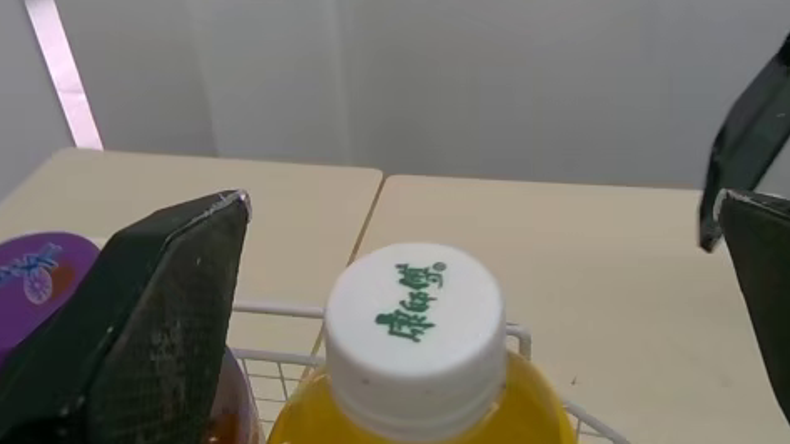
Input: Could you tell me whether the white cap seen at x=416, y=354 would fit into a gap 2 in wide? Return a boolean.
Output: true
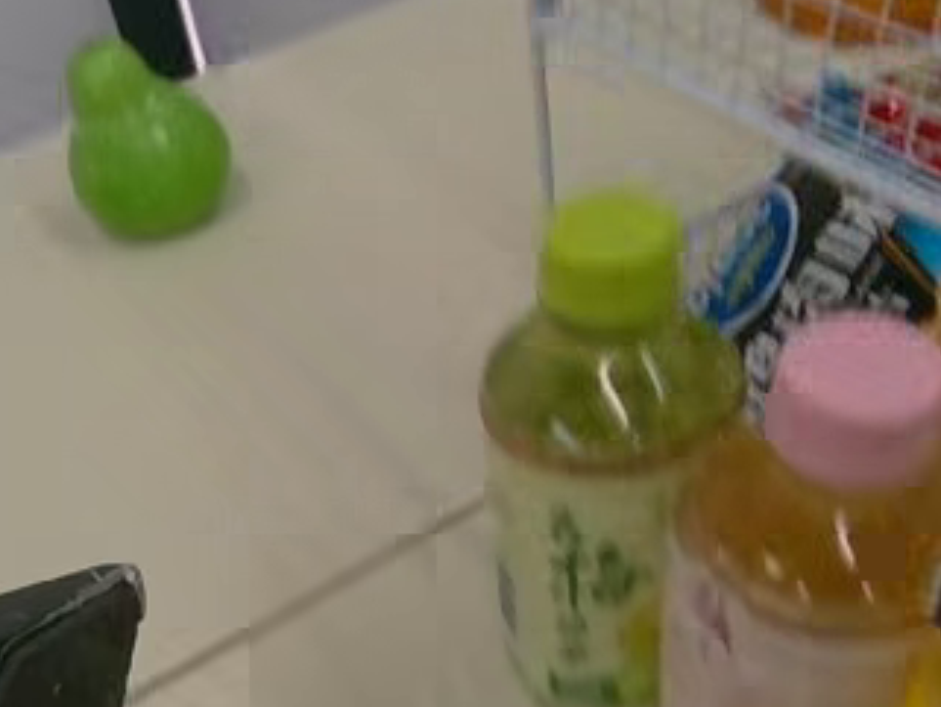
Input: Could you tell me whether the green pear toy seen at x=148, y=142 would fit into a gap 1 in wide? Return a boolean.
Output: false
